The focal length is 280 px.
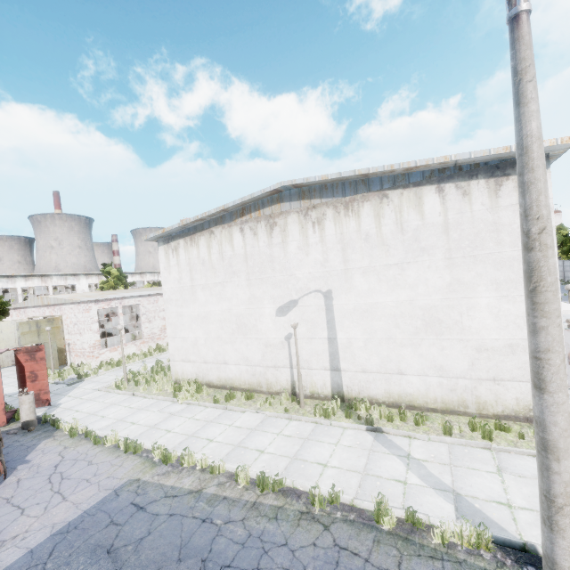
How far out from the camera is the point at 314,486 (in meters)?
6.79

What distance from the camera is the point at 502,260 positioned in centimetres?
878

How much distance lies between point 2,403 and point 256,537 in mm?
13258

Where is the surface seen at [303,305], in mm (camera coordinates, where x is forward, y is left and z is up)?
(11898, -762, -837)

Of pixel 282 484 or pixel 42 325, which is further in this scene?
pixel 42 325

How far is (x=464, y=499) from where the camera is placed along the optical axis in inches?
243

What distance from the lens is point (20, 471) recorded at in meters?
8.85

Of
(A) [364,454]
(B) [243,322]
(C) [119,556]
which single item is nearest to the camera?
(C) [119,556]

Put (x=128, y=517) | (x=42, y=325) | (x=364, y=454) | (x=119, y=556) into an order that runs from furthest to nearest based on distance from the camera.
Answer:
(x=42, y=325) → (x=364, y=454) → (x=128, y=517) → (x=119, y=556)

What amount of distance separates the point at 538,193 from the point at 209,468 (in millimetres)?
9253

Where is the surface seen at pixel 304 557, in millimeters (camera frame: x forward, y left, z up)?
(5234, -352, -5014)

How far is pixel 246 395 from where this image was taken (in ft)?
40.9

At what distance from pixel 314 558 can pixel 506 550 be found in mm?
3363

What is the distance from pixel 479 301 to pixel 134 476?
11637mm

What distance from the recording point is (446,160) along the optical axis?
8773 millimetres

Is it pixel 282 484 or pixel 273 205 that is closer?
pixel 282 484

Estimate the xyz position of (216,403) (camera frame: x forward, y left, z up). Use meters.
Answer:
(12.40, 2.96, -5.13)

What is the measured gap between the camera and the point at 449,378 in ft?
31.6

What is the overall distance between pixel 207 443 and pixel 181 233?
9.96 metres

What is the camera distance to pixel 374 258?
10.5m

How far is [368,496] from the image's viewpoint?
21.4 ft

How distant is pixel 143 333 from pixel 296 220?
780 inches

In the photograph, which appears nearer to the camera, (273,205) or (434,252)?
(434,252)
